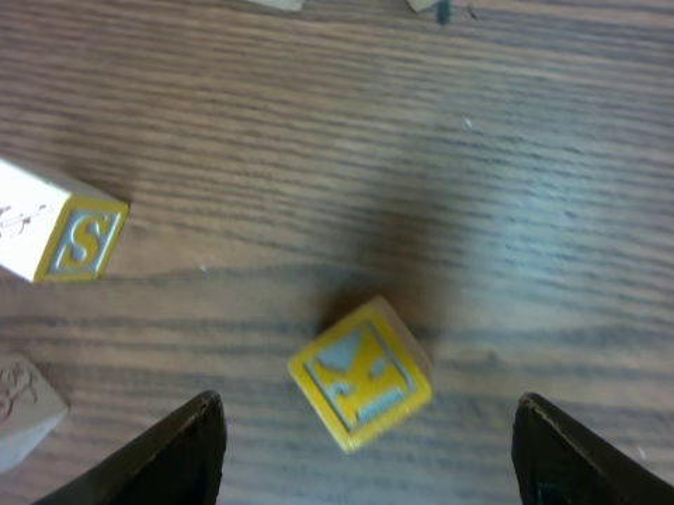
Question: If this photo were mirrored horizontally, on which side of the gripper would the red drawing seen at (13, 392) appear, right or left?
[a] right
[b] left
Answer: a

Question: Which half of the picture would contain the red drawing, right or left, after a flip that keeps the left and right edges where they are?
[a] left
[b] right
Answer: a

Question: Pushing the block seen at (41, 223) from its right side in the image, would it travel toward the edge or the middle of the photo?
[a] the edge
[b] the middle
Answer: a

